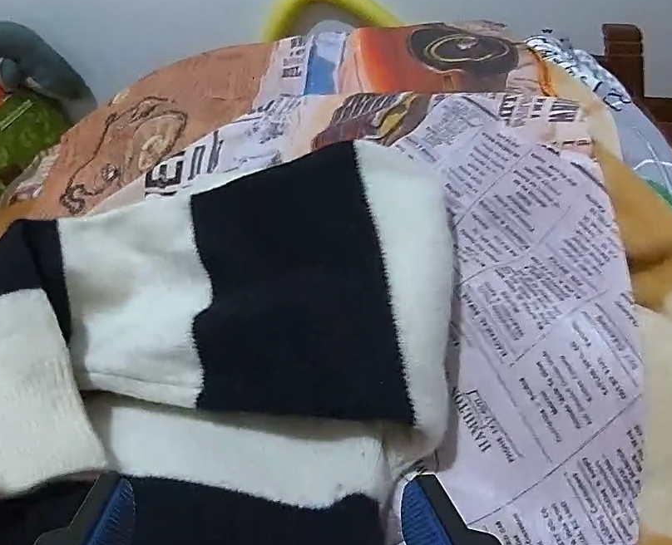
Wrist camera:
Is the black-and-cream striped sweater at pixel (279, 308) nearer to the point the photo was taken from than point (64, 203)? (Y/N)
Y
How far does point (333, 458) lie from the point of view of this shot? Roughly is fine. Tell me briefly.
Around 20 centimeters.
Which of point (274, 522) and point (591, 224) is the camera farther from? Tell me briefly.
Point (591, 224) lies farther out.
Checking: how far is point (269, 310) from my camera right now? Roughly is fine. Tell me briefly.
Roughly 23 centimeters.
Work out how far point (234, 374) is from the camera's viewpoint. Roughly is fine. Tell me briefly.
22 centimeters from the camera.
